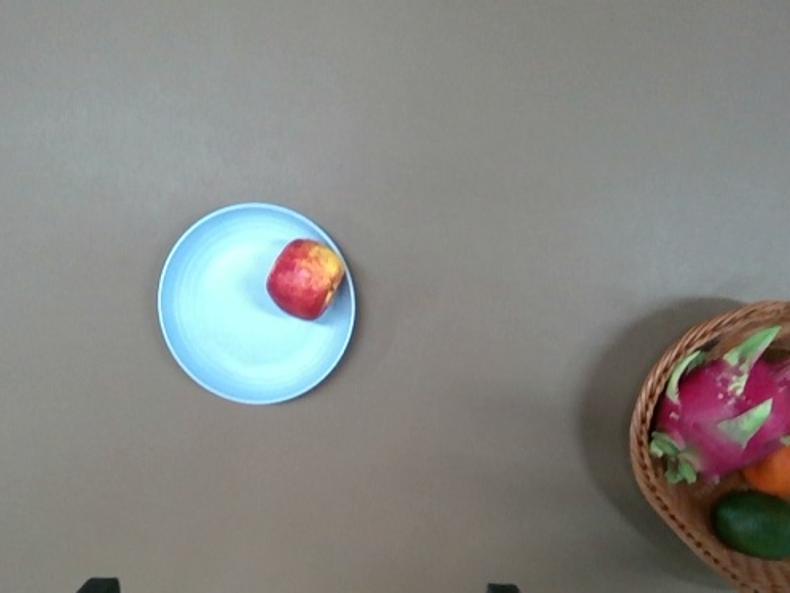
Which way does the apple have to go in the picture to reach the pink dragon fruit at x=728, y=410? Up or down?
down

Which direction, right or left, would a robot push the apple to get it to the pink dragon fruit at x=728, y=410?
right

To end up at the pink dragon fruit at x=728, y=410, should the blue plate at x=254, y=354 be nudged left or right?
right

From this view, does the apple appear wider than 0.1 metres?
No.

